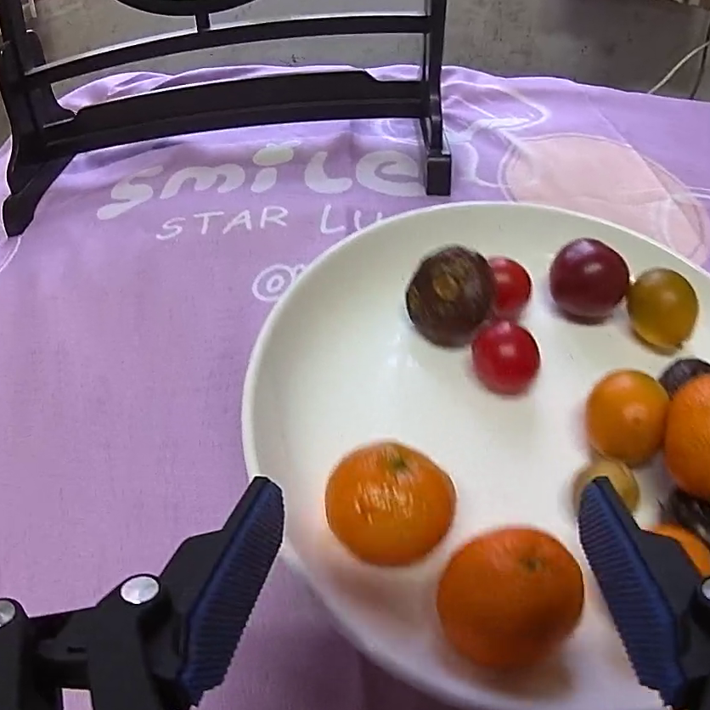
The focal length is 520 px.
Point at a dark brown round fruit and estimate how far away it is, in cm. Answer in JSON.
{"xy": [449, 295], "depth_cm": 23.1}
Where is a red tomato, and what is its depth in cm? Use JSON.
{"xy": [505, 356], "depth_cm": 21.5}
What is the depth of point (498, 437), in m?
0.214
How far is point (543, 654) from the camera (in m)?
0.135
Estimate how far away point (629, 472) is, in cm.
18.5
